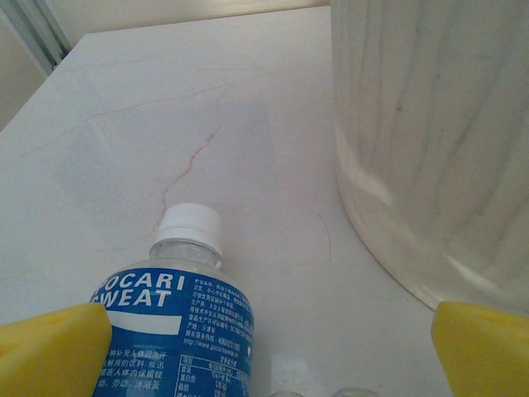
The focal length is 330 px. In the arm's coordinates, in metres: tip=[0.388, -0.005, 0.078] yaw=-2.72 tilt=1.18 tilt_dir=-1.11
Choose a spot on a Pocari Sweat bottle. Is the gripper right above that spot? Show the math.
Pocari Sweat bottle: pixel (183, 322)
Where the gripper would land: (285, 374)
Offset right in the picture ≈ -0.027 m
Offset up in the picture ≈ 0.001 m
Picture right, in the arm's axes = (cos(yaw), sin(yaw)) = (cos(-2.72), sin(-2.72)) = (-0.912, -0.409)
Picture up, in the arm's axes = (-sin(yaw), cos(yaw)) = (0.409, -0.912)
Move = offset right * picture right + offset up * picture up = -0.027 * (-0.912, -0.409) + 0.001 * (0.409, -0.912) = (0.025, 0.010) m
Target = tip + move = (0.388, -0.005) + (0.025, 0.010) = (0.413, 0.005) m
Length of the move = sqrt(0.025^2 + 0.010^2) = 0.027 m
Lined up (within 0.02 m)? 0.027 >= 0.02, so no
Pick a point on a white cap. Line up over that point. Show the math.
White cap: pixel (193, 222)
Where the gripper would land: (285, 374)
Offset right in the picture ≈ -0.035 m
Offset up in the picture ≈ 0.050 m
Picture right, in the arm's axes = (cos(yaw), sin(yaw)) = (cos(-2.72), sin(-2.72)) = (-0.912, -0.409)
Picture up, in the arm's axes = (-sin(yaw), cos(yaw)) = (0.409, -0.912)
Move = offset right * picture right + offset up * picture up = -0.035 * (-0.912, -0.409) + 0.050 * (0.409, -0.912) = (0.052, -0.031) m
Target = tip + move = (0.388, -0.005) + (0.052, -0.031) = (0.440, -0.036) m
Length of the move = sqrt(0.052^2 + (-0.031)^2) = 0.061 m
Already lined up (within 0.02 m)? 0.061 >= 0.02, so no
